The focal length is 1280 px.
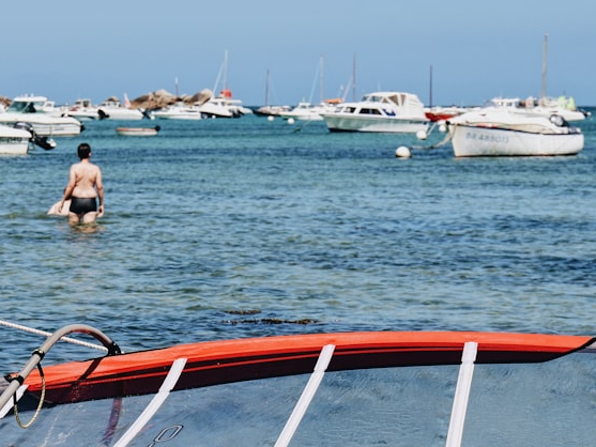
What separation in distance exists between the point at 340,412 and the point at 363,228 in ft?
57.7

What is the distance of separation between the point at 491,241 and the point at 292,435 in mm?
15447

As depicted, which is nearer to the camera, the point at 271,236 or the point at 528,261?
the point at 528,261

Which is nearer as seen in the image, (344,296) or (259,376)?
(259,376)

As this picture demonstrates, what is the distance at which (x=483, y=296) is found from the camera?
15101 mm

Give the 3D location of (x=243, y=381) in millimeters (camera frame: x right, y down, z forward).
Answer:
(-298, 862, 7008)

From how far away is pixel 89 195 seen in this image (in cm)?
2232

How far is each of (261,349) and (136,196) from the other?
27.2 m

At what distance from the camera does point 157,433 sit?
6.96 meters

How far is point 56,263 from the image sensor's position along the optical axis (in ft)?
58.3

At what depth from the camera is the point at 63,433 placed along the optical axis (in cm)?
705

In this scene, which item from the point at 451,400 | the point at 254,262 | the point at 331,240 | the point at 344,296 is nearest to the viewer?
the point at 451,400

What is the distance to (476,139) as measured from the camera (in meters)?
54.3

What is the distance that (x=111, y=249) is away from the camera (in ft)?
64.3

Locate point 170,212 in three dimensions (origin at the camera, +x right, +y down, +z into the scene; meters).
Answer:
(-2.79, -0.25, 28.02)

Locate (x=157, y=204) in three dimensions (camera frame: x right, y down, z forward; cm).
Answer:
(-333, -44, 3038)

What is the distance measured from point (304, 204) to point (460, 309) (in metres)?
16.7

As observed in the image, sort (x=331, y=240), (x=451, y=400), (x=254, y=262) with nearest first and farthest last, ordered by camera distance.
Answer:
(x=451, y=400) < (x=254, y=262) < (x=331, y=240)

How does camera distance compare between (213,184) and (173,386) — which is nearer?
(173,386)

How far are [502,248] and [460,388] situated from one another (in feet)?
46.3

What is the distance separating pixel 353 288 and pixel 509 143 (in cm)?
4001

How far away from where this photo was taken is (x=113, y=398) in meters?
7.08

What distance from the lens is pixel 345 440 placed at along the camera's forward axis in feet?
22.5
